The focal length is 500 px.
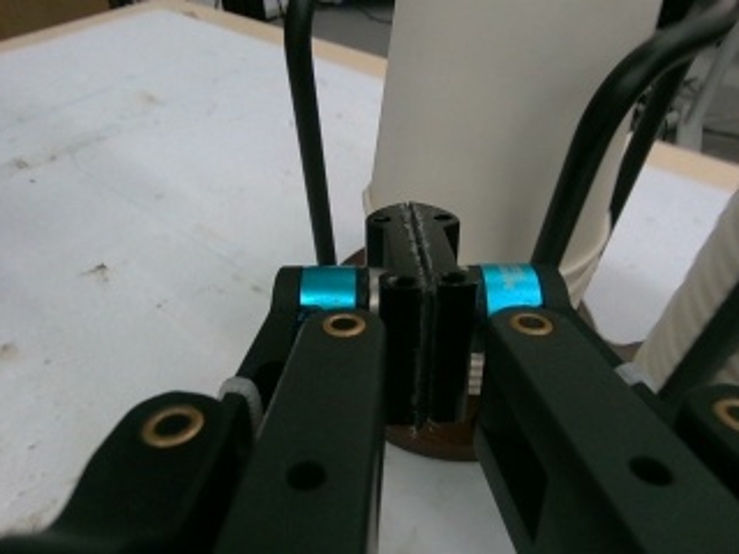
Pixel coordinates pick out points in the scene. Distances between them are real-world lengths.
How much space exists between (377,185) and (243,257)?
10.7 cm

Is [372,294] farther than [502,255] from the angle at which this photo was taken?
No

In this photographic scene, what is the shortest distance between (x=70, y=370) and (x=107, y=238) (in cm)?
7.9

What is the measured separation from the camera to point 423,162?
0.12 metres

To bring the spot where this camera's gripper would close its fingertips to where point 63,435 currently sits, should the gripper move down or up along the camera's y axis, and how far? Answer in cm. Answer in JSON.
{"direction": "down", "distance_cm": 4.7}

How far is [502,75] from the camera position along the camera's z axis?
105mm

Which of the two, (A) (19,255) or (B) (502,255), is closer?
(B) (502,255)

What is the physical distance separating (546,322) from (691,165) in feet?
1.07

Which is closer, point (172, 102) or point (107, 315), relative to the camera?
point (107, 315)

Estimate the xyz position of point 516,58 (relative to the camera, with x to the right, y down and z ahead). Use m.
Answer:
(0.030, -0.045, 0.102)

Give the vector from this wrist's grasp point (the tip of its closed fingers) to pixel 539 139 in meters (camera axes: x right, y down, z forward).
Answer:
(0.030, -0.037, 0.001)

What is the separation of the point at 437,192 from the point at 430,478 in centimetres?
9.1

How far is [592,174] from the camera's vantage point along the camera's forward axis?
3.73 inches

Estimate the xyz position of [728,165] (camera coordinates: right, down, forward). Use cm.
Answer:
(23.5, -7.3, 32.7)

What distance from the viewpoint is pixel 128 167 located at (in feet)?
0.95

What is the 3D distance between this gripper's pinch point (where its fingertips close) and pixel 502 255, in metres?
0.03

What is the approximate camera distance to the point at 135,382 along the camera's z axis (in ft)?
0.61

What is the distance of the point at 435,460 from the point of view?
0.16 meters

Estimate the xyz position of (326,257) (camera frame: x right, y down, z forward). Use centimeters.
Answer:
(-1.4, -0.6, 16.4)

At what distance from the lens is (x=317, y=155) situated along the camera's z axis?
140mm

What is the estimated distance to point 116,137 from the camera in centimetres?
31.4

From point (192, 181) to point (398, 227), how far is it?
225mm

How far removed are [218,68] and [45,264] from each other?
8.99 inches

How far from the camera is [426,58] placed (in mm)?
110

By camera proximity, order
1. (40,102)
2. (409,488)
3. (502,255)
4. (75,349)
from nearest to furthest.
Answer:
(502,255) < (409,488) < (75,349) < (40,102)

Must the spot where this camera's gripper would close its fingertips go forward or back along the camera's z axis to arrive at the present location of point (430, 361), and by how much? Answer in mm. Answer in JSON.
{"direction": "back", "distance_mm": 36}

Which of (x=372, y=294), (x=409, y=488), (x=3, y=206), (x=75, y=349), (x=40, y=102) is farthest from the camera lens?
(x=40, y=102)
